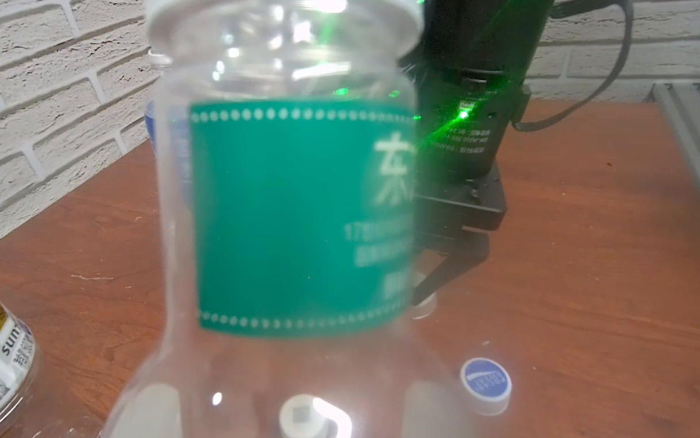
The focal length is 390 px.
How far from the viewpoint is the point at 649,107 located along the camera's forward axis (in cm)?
54.9

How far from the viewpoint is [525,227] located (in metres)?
0.384

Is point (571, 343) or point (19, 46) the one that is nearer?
point (571, 343)

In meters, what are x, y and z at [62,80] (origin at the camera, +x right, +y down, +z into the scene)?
(-0.414, -0.187, 0.507)

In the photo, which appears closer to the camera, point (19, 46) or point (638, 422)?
point (638, 422)

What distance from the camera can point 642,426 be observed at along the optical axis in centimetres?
24.4

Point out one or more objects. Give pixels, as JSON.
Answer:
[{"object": "squarish bottle", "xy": [288, 220]}]

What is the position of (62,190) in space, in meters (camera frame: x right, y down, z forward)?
(-0.433, -0.040, 0.526)

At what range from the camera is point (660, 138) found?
49.2 centimetres

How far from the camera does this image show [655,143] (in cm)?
48.4

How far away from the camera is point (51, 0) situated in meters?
0.480

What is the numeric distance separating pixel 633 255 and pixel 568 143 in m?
0.185

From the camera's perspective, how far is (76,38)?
1.699 feet

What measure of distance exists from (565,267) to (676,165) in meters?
0.208

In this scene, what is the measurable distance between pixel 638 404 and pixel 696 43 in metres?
0.504

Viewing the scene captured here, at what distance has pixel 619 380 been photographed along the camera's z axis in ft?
0.873

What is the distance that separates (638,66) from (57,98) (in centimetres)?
80.6

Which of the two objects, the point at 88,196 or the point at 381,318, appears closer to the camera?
the point at 381,318
